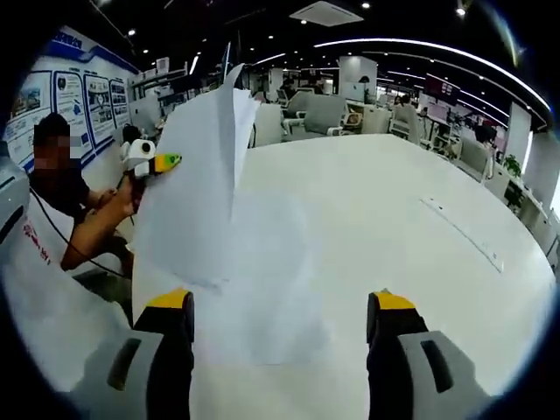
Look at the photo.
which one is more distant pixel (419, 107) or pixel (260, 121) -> Pixel (419, 107).
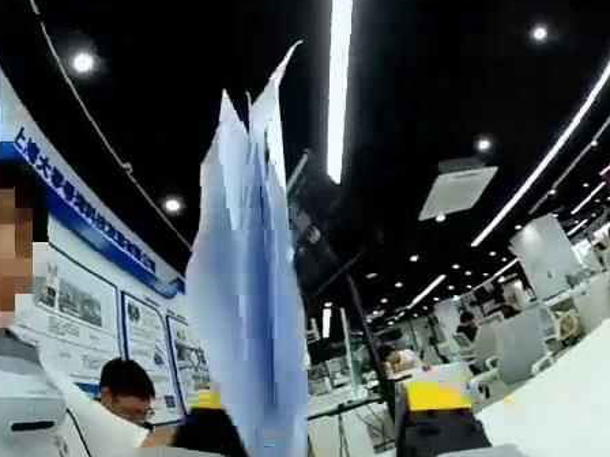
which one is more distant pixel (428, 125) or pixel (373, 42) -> Pixel (428, 125).
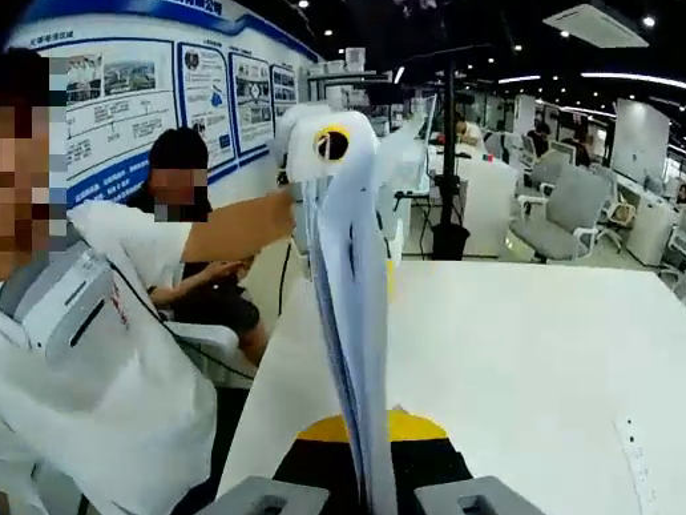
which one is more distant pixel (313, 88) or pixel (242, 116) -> Pixel (313, 88).
